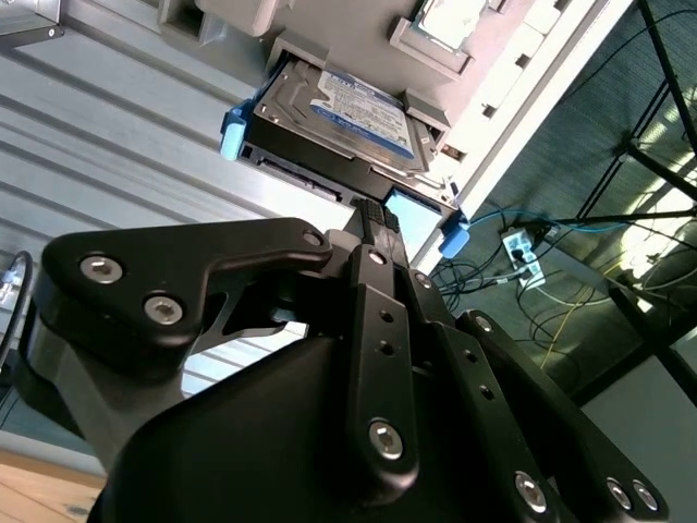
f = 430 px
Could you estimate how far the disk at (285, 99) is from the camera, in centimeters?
Maybe 20.1 cm.

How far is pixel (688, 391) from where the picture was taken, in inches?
42.2 in.

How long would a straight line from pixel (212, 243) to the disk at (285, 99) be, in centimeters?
It comes to 12.9 cm.

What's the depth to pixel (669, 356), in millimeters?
The depth is 1160 mm.

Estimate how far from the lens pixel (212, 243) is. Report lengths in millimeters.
93 mm.

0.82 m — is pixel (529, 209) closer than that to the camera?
no

